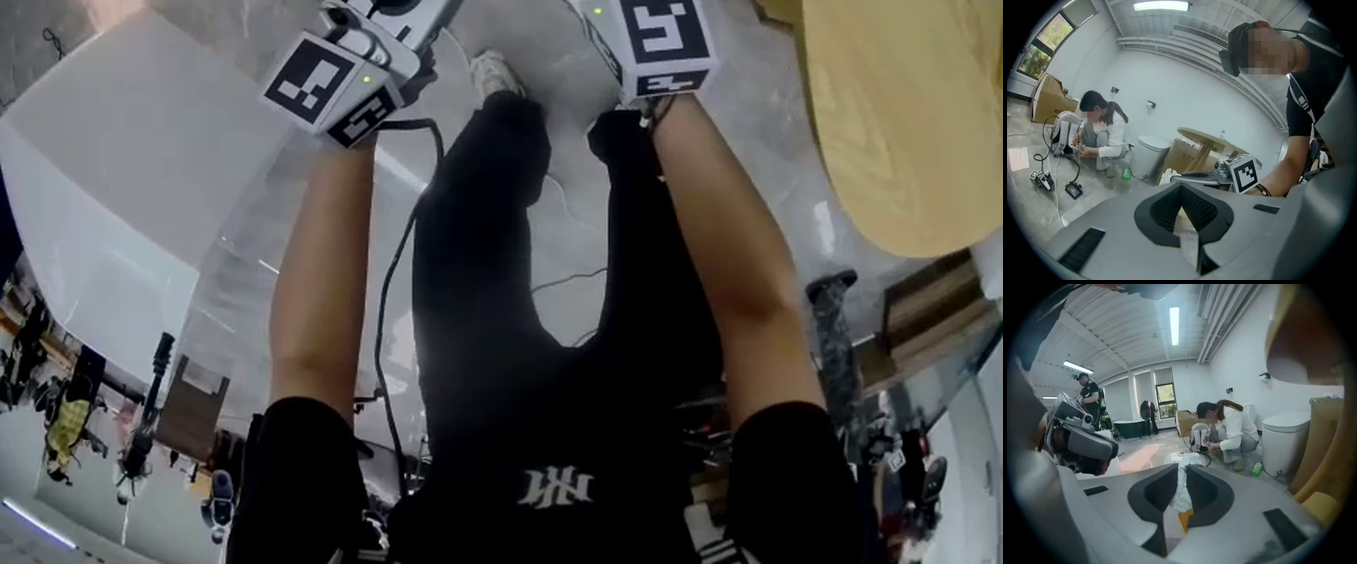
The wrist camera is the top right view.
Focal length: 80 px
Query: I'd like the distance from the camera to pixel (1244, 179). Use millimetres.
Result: 133 millimetres
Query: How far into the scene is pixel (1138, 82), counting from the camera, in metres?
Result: 1.431 metres
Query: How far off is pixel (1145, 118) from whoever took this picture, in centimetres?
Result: 149.0 centimetres
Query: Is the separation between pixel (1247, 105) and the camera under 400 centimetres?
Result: yes
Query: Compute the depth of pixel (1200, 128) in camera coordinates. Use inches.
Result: 62.4 inches
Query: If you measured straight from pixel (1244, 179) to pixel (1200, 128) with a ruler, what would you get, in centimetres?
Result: 150.5 centimetres
